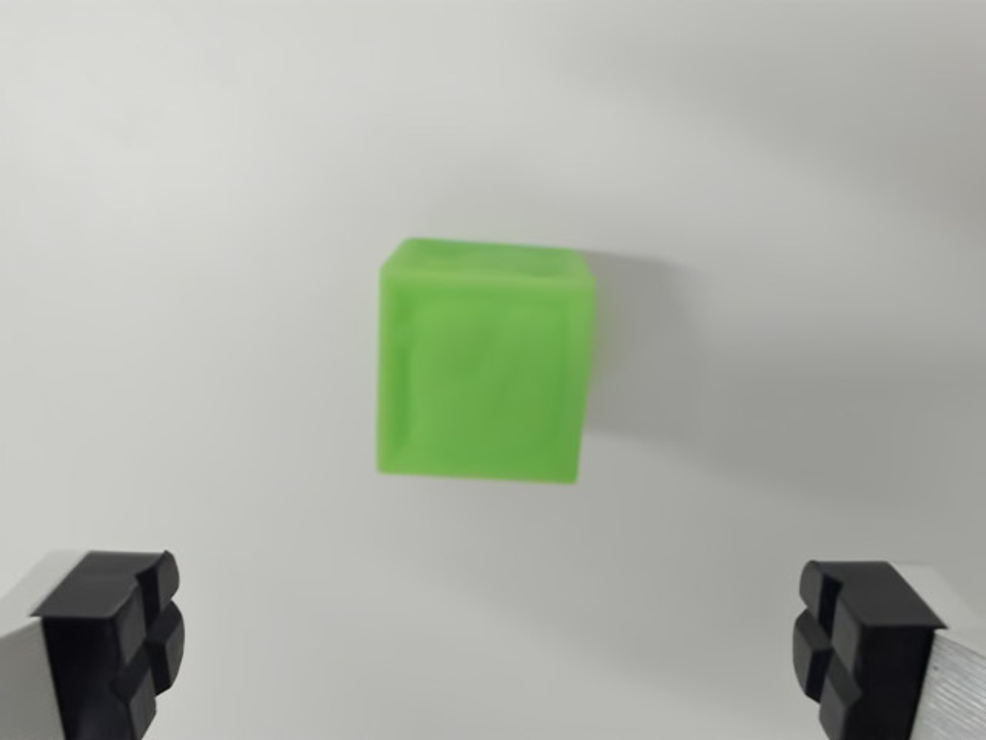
Query: How far does the camera sit from the larger green cube at pixel column 484, row 322?
Result: 19.0 cm.
Query: What's the minimum gripper opening that fits around the larger green cube at pixel column 484, row 322?
Result: 5.2 cm.
